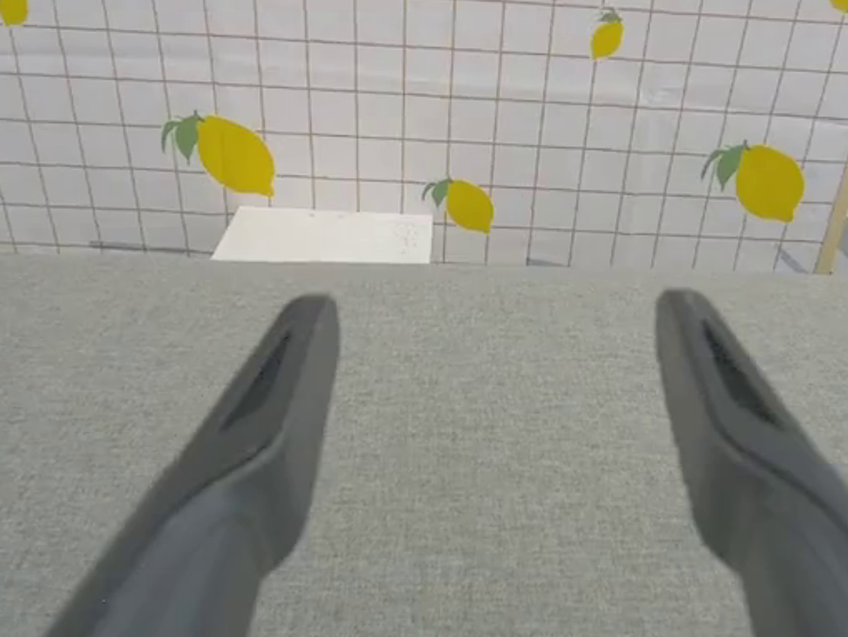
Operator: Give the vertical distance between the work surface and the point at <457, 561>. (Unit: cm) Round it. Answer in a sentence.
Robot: It's 0 centimetres up.
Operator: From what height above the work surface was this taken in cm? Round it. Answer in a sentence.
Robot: The camera is at 19 centimetres.
